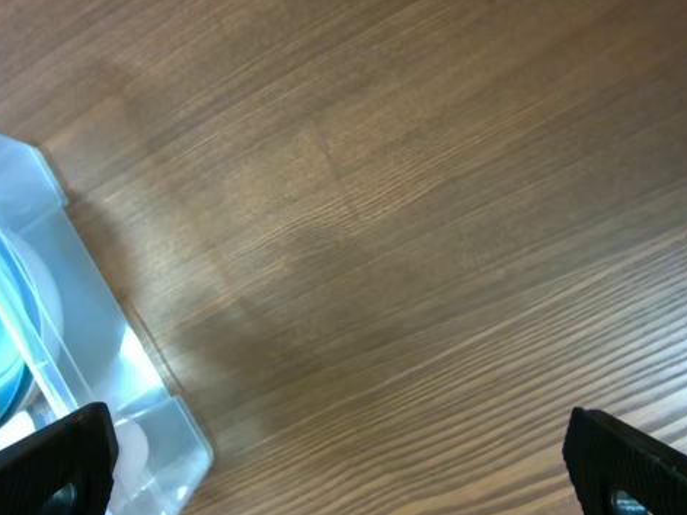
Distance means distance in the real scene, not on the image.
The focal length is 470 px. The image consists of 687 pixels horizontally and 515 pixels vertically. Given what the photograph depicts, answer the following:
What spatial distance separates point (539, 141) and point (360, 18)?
0.177 meters

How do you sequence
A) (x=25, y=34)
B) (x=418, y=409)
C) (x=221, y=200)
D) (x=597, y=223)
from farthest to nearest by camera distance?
(x=25, y=34) > (x=221, y=200) > (x=418, y=409) > (x=597, y=223)

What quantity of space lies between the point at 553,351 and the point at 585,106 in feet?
0.628

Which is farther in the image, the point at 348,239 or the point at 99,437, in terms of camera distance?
the point at 348,239

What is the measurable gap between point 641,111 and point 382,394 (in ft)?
0.985

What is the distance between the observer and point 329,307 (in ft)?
1.306

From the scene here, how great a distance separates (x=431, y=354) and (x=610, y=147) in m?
0.212

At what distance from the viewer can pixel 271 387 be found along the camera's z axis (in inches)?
16.10

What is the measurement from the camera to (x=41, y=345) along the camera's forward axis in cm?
30.1

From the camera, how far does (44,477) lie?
0.073 m

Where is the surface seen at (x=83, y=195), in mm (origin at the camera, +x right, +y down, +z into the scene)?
(-239, -57, 436)

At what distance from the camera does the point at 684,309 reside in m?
0.350

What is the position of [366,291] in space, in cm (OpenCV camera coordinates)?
(1.9, 2.8, 39.2)

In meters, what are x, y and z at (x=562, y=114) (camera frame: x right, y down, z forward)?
(0.170, -0.111, 0.361)

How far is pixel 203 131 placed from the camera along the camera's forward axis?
1.358 feet

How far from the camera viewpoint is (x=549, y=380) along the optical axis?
36.8 centimetres

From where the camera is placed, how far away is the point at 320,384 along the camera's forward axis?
1.316 ft

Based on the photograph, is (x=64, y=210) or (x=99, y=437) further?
(x=64, y=210)

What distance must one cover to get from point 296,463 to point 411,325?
0.157 meters

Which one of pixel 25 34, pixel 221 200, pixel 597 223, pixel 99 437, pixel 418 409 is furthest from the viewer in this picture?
pixel 25 34

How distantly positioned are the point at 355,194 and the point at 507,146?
4.96 inches

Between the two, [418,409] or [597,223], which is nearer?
[597,223]

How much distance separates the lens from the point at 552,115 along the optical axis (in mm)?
362
